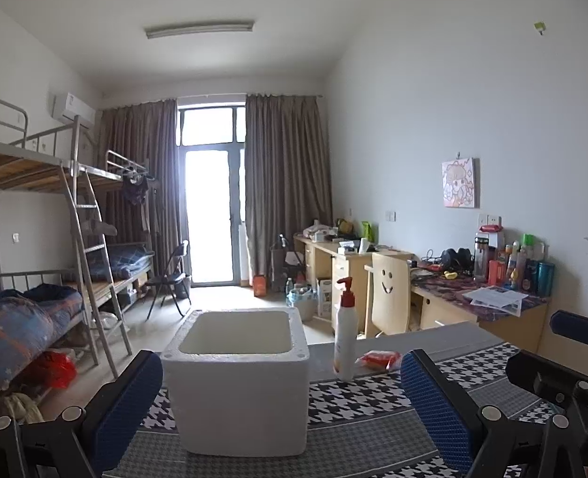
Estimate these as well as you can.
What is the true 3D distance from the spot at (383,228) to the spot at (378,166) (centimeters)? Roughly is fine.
59
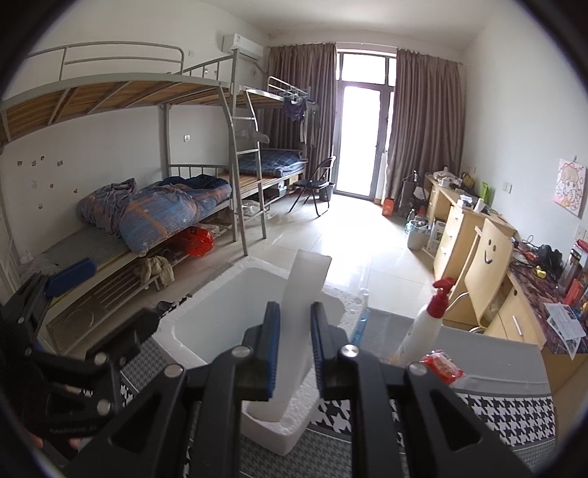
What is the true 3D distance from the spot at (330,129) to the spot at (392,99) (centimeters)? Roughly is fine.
117
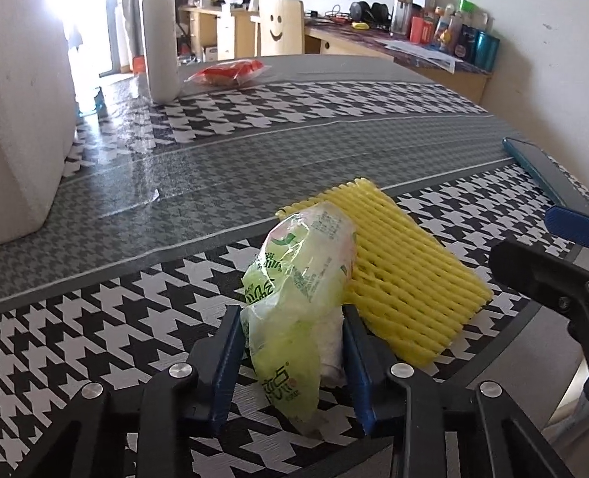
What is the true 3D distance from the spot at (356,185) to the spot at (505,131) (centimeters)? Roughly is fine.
34
